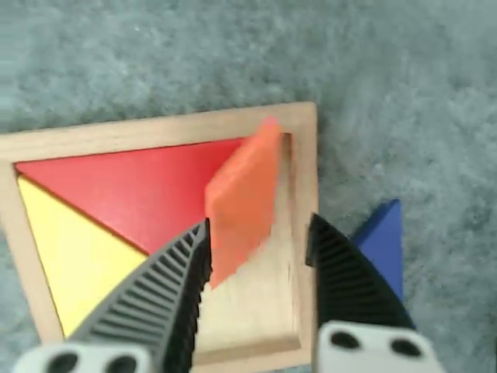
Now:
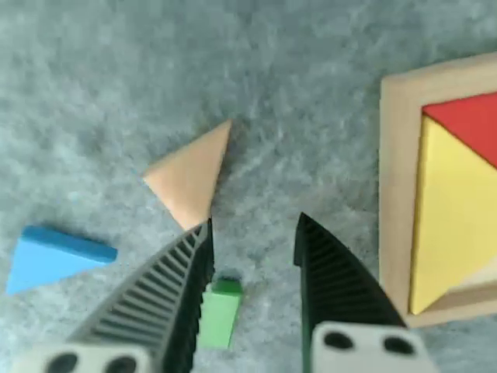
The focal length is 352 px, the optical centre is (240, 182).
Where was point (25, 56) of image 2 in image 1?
out of view
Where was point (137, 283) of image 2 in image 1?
on the gripper
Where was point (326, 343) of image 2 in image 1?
on the gripper
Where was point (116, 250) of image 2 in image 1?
out of view
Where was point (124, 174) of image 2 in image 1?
out of view
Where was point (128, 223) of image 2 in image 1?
out of view
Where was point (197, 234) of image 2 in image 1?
on the gripper
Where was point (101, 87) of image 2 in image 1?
out of view
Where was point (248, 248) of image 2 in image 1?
out of view
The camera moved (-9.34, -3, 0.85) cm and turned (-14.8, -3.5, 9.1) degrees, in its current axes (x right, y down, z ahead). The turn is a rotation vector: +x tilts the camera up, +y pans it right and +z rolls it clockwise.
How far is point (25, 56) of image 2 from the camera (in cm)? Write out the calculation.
Match in image 1: out of view, so can't triangulate
Depth ≈ 10.4 cm
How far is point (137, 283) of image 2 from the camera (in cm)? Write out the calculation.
Match in image 1: it moves with the camera, so can't triangulate
Depth ≈ 9.3 cm
